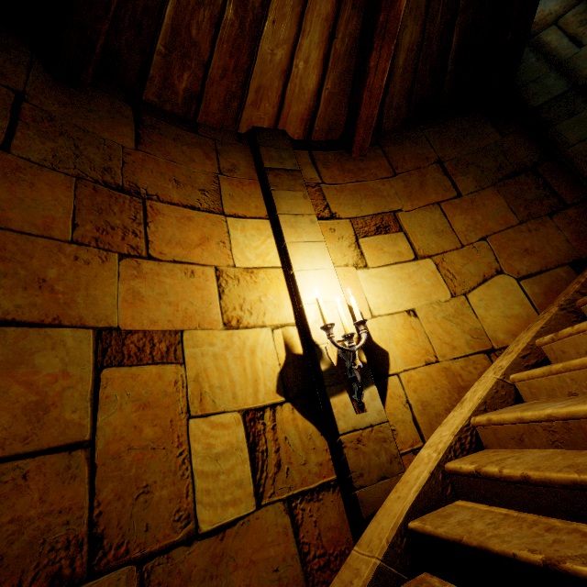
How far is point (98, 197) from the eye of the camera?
2336 mm

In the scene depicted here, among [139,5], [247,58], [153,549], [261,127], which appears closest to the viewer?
[153,549]

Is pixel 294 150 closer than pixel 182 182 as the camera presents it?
No

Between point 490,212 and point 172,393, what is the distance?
3.98 m

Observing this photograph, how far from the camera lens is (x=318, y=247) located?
10.3ft

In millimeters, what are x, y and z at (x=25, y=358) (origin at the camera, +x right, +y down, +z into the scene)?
(-1447, 349, 1583)

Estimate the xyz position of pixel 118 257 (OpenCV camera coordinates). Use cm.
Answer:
(-132, -27, 222)

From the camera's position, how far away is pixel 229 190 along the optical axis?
329cm

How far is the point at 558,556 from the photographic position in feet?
3.80

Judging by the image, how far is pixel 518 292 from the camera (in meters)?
3.19

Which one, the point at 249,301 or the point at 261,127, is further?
the point at 261,127

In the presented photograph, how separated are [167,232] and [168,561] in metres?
2.28

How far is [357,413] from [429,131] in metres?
4.07

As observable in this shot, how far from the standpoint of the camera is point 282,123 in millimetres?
3891

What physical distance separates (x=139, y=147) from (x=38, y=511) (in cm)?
290

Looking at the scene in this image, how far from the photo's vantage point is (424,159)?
4.08 m

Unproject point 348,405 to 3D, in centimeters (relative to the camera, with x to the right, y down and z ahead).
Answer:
(45, 92, 241)

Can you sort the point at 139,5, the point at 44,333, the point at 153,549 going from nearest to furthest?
the point at 153,549
the point at 44,333
the point at 139,5

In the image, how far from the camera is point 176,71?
3096 mm

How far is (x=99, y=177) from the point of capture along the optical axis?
7.97 feet

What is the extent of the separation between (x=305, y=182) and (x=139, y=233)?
7.18 feet

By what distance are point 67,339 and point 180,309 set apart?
2.44ft

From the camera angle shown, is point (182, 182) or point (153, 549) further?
point (182, 182)
